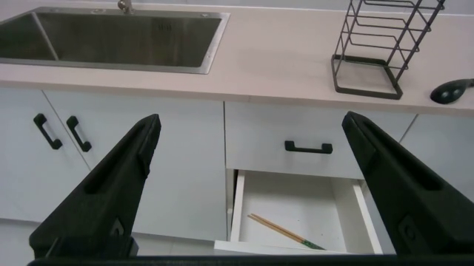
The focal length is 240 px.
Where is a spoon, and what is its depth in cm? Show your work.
Location: (452, 91)
Edge pixels: (449, 81), (456, 101)
Size in the image = sqrt((456 - 449)^2 + (101 - 81)^2) = 21 px
Real size ≈ 3.8 cm
Depth = focal length * real size / size in the image = 240 * 3.8 / 21 = 43.4 cm
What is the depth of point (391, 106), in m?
0.437
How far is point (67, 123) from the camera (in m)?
0.535
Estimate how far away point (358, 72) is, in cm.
51.2
